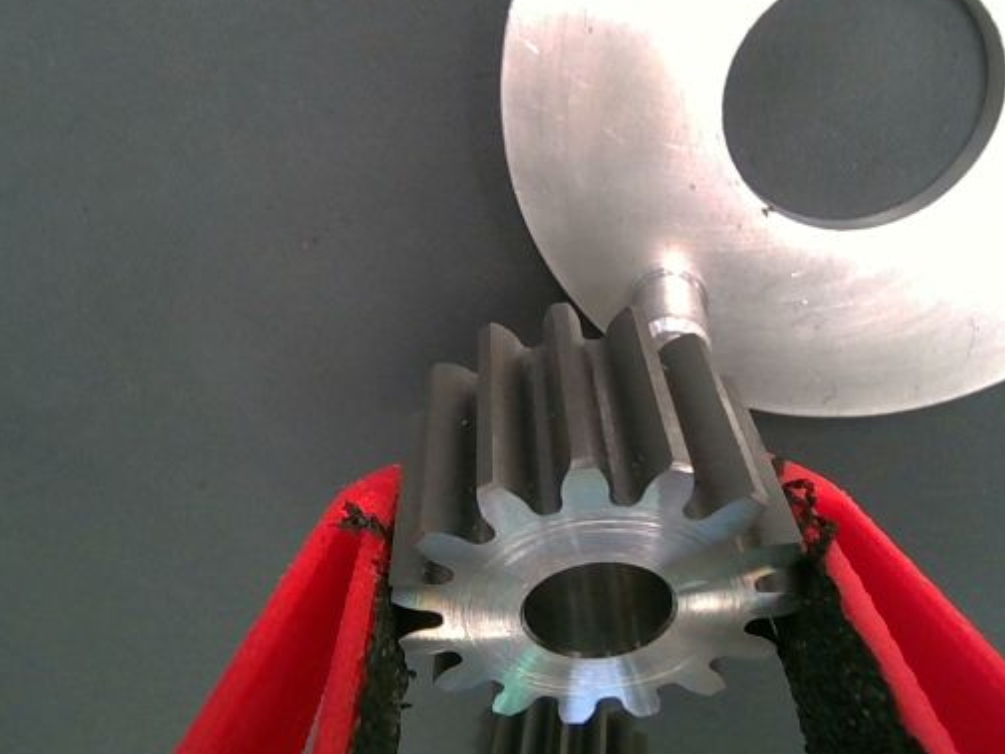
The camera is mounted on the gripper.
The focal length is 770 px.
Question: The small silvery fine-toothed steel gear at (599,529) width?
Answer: 3.9 cm.

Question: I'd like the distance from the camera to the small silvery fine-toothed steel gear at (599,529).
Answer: 7.3 cm.

